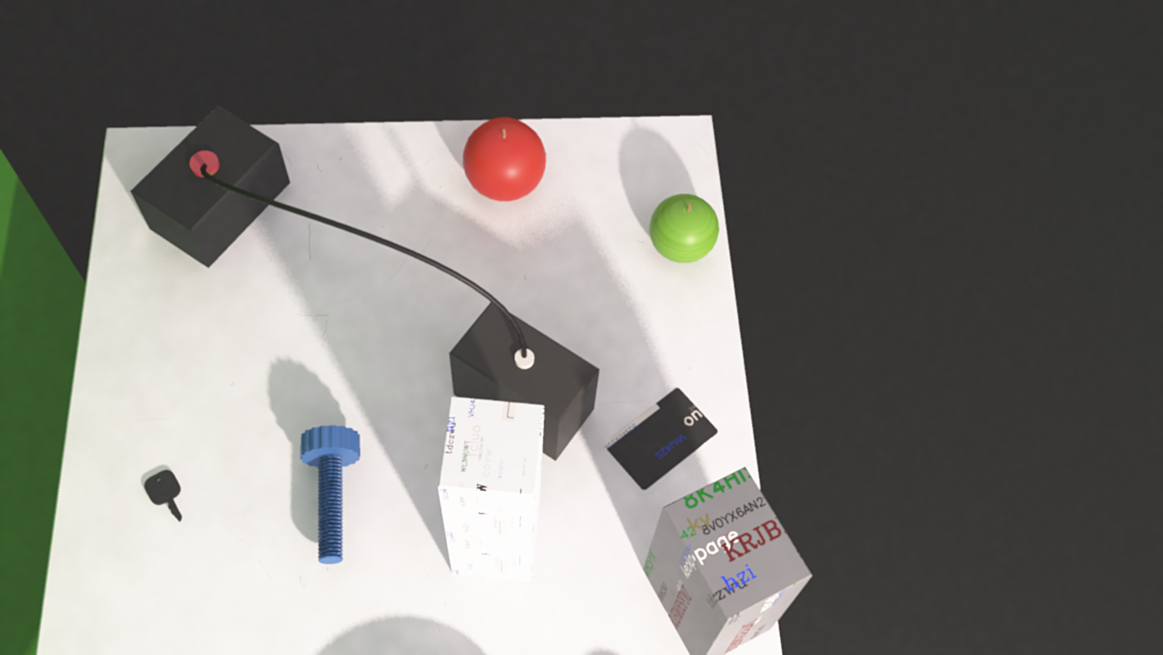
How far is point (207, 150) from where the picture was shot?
108.8 cm

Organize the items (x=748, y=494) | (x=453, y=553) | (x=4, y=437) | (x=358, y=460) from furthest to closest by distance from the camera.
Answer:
1. (x=4, y=437)
2. (x=358, y=460)
3. (x=453, y=553)
4. (x=748, y=494)

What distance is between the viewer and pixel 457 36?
2.138 meters

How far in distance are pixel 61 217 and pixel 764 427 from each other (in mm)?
1130

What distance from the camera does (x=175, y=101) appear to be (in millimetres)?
2050

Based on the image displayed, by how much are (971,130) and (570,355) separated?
1.334m

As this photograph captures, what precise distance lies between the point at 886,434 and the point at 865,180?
44.6 centimetres

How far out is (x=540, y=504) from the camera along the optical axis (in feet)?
3.385

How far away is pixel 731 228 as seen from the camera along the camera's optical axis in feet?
6.528

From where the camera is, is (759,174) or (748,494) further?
(759,174)

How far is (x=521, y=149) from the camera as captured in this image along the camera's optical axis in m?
1.110

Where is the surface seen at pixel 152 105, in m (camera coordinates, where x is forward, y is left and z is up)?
(2.045, 0.703, 0.364)

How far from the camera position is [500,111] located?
2072mm

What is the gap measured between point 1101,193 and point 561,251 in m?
1.272

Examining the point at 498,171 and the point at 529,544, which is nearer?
the point at 529,544

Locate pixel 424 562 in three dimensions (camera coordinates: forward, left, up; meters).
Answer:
(1.005, 0.127, -0.189)

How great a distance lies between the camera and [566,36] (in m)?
2.150
